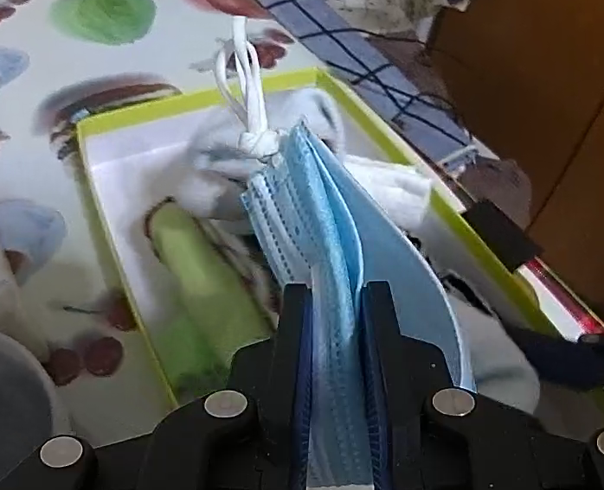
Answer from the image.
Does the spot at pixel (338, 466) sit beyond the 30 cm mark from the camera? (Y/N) N.
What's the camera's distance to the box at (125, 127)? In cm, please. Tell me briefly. 27.3 cm or so.
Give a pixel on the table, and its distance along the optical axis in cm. (3, 57), 33.5 cm
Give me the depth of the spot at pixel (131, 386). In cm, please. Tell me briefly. 21.4 cm from the camera.
